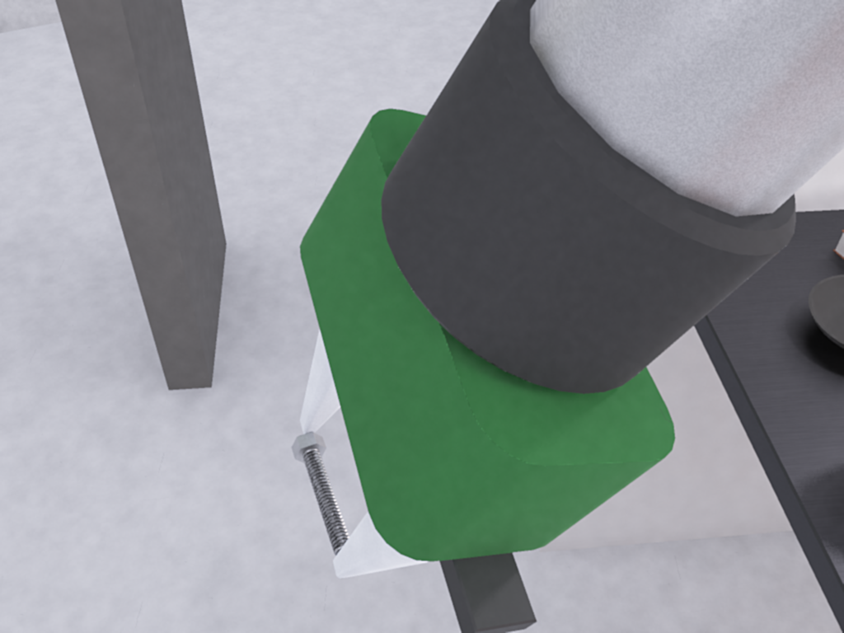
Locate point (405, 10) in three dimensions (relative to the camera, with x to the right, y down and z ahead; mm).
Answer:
(-69, -1255, 3404)

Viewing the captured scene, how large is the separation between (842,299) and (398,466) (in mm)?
798

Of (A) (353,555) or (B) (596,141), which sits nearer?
(B) (596,141)

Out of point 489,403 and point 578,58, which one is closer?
point 578,58

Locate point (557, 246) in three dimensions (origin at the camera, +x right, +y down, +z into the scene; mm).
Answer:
(23, -12, 141)

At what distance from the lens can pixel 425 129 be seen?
163 millimetres

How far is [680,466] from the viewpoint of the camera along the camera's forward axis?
147.0cm

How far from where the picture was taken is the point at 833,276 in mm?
843

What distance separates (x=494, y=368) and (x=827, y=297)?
30.77 inches

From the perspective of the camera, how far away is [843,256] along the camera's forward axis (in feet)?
2.964

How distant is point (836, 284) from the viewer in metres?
0.843

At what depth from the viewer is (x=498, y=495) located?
0.533 feet

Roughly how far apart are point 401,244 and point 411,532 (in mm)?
61

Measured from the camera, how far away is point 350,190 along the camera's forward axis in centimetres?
20.1

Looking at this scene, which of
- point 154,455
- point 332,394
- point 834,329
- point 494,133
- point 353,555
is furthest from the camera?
point 154,455

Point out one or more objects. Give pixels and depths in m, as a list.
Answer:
- bolt (311, 456): 0.269 m

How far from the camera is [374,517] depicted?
0.598 feet

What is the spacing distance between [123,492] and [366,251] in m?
1.673
